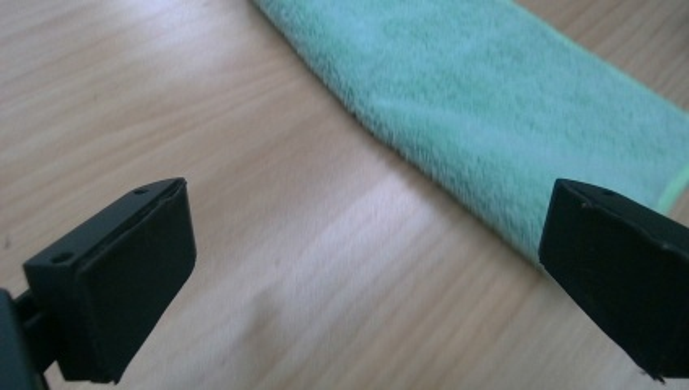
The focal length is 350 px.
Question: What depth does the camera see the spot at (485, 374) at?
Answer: 126 millimeters.

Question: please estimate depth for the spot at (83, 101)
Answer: 180 millimeters from the camera.

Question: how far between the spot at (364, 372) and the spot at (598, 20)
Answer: Roughly 244 millimeters in a straight line.

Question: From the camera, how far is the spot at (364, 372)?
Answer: It's about 126 millimeters away.

